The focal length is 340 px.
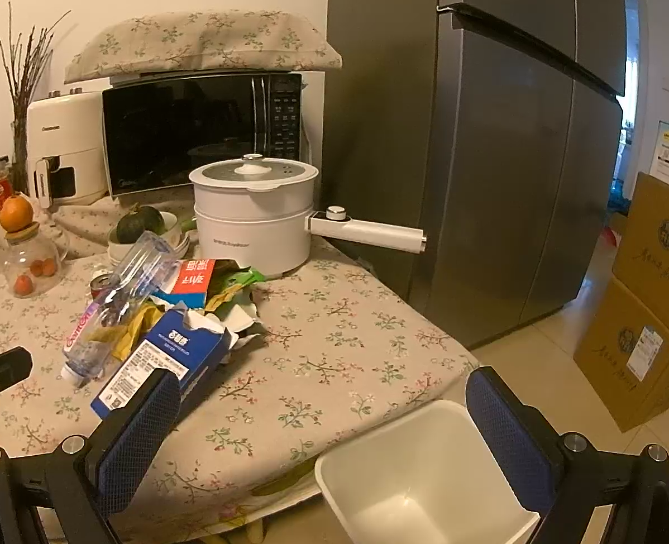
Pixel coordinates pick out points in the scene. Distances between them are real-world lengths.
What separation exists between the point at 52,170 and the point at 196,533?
808 mm

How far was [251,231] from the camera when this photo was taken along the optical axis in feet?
1.79

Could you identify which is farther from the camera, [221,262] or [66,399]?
[221,262]

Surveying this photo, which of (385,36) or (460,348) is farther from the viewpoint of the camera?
(385,36)

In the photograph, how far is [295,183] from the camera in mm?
533

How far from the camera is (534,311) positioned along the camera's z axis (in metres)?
0.97

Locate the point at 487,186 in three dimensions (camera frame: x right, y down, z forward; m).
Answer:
(0.310, -0.172, 0.631)

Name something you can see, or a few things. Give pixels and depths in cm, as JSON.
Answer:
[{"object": "tall grey fridge", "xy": [500, 113], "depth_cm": 56.2}, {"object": "white bin", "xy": [425, 505], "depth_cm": 49.4}]

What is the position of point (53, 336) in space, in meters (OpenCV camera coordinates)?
(-0.445, 0.103, 0.404)

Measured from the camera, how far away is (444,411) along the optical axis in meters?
0.43

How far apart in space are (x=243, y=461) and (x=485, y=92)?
67.4cm

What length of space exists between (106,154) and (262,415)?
62.3cm

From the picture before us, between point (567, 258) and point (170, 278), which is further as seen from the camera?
point (567, 258)

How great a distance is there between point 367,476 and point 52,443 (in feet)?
1.36

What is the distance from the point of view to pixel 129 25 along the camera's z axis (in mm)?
466

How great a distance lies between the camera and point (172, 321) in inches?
14.60

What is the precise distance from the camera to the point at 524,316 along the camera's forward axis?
953mm

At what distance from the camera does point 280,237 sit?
57.4cm
